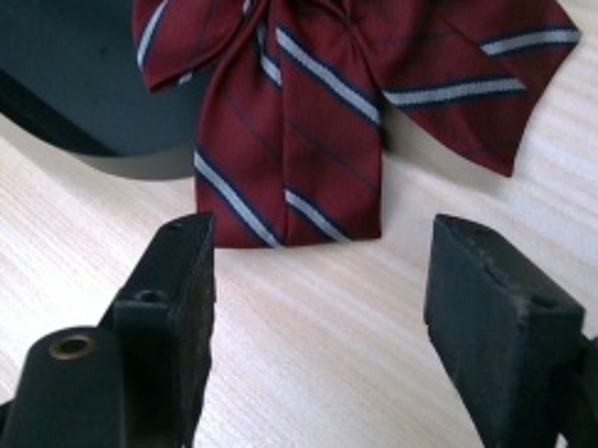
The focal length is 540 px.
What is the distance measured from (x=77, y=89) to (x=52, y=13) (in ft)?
0.144

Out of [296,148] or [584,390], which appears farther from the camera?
[296,148]

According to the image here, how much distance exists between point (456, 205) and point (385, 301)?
0.040 metres

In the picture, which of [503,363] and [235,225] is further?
[235,225]

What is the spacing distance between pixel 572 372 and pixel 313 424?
12.0cm

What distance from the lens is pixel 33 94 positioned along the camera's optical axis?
23.2 cm

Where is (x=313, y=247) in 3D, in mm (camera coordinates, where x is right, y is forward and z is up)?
(5, 191, -8)

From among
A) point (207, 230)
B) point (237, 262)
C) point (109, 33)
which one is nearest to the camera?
point (207, 230)

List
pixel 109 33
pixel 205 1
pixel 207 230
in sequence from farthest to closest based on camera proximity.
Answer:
1. pixel 109 33
2. pixel 205 1
3. pixel 207 230

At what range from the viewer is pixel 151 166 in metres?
0.196

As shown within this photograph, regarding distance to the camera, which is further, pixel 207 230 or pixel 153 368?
pixel 207 230

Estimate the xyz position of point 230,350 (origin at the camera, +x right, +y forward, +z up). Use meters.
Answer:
(-0.025, 0.190, -0.045)

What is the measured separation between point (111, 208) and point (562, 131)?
0.549 ft

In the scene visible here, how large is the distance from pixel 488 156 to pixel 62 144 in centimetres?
16.7

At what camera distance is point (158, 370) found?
7.2 centimetres

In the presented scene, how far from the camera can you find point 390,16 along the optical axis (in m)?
0.163

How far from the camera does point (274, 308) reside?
0.622ft

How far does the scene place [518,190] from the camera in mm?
181

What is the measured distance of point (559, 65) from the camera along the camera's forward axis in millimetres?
184

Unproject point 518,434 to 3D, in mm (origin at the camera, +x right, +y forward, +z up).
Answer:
(30, 77, -29)

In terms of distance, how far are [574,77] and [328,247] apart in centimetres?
10.1

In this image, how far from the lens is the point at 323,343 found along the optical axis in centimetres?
18.3

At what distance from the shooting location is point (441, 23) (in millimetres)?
167
